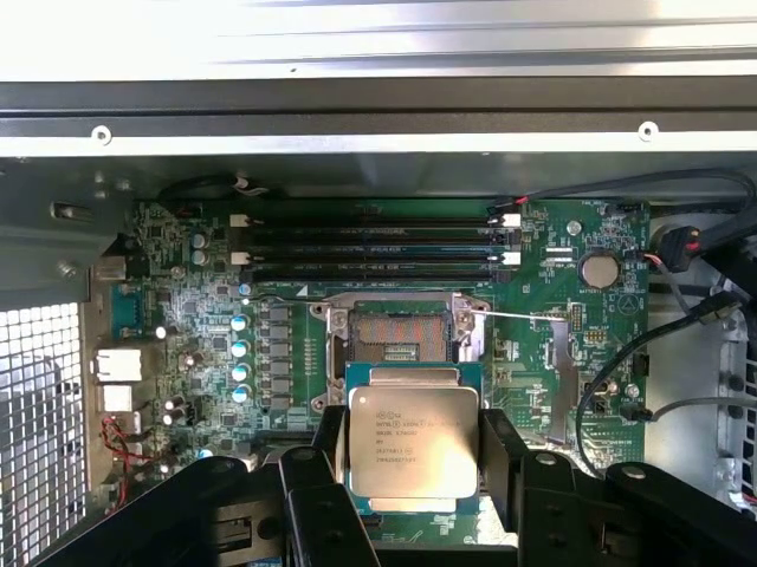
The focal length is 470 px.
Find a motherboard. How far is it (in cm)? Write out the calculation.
Location: (258, 298)
Edge pixels: (112, 341), (646, 317)
Size in the image = sqrt((646 - 112)^2 + (341 - 317)^2) = 535 px
Real size ≈ 30.5 cm
Depth = focal length * real size / size in the image = 470 * 30.5 / 535 = 26.8 cm
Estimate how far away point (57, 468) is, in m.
0.30
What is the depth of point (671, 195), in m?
0.24
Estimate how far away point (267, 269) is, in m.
0.27
